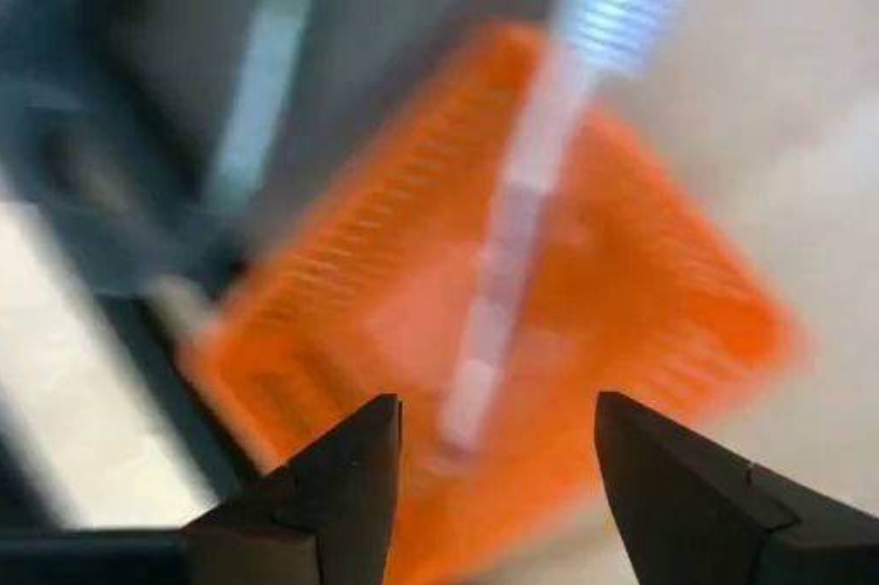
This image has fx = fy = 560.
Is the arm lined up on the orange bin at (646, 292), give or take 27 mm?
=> no
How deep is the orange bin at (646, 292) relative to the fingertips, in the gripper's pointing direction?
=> 8.0 cm
